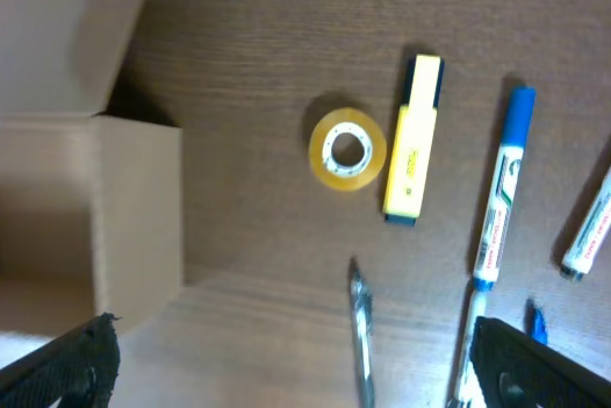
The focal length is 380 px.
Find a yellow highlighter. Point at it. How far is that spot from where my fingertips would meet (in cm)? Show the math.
Where the fingertips would meet: pixel (297, 335), depth ≈ 9.5 cm
Yellow highlighter: pixel (416, 117), depth ≈ 25.8 cm
Ahead = object depth - fingertip depth = 25.8 - 9.5 = 16.3 cm
Right of the fingertips ≈ 8.1 cm
Down from the fingertips ≈ -8.9 cm
Distance = sqrt(ahead^2 + right^2 + down^2) = sqrt(16.3^2 + 8.1^2 + (-8.9)^2) = 20.3 cm
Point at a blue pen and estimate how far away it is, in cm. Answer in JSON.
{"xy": [515, 134], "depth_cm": 25.0}
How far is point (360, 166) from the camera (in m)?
0.267
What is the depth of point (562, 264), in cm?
26.5
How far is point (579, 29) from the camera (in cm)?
24.8
